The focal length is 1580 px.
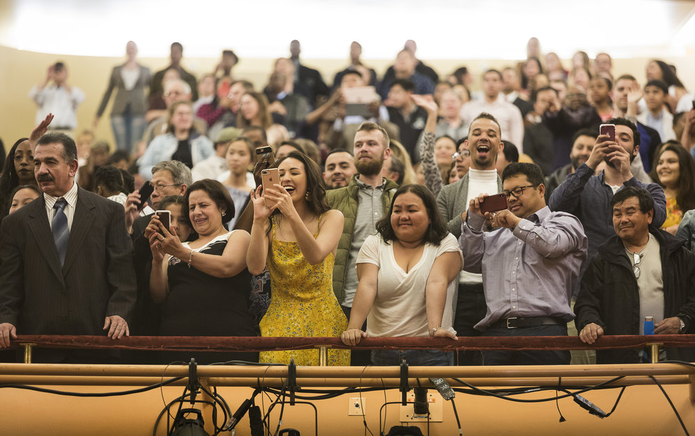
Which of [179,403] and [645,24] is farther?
[645,24]

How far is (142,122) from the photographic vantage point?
2006 cm

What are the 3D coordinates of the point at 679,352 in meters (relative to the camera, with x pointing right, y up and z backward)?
(1.64, -0.66, -7.79)

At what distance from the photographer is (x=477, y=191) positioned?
30.7ft

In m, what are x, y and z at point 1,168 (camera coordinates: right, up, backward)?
(-2.59, 0.37, -11.81)

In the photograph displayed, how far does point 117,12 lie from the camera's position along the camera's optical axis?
2480cm

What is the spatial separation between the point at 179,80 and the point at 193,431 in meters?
13.3

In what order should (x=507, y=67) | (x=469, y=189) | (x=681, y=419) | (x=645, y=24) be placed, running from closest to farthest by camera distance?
(x=681, y=419), (x=469, y=189), (x=507, y=67), (x=645, y=24)

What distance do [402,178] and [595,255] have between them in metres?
3.62

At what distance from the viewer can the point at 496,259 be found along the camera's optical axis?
8078 millimetres

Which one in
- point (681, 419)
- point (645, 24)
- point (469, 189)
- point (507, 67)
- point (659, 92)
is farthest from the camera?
point (645, 24)

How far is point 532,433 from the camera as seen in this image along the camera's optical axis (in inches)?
267

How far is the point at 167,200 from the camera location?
8.83 meters

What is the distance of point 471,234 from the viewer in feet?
26.4

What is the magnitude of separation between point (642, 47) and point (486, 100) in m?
7.46

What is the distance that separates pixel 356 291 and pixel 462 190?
213cm

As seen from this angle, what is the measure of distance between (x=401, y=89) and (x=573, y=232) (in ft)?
29.8

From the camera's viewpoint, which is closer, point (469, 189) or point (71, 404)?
point (71, 404)

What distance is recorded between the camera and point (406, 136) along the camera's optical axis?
16094mm

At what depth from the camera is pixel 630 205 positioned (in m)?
8.27

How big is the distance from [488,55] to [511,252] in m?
16.4

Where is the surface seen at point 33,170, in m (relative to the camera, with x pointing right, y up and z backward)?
(-1.96, 0.30, -9.80)
